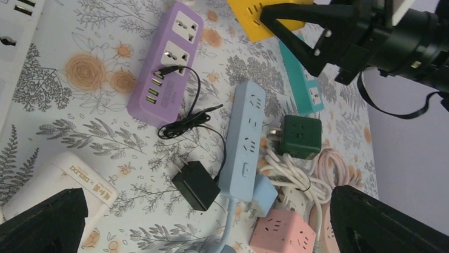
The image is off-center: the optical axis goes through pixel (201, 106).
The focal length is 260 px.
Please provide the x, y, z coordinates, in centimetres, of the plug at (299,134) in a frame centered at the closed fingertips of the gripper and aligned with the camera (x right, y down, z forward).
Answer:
14.9, 0.9, 30.9
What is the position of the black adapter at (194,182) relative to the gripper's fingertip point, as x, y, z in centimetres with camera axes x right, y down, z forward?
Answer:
-1.0, 5.3, 20.5
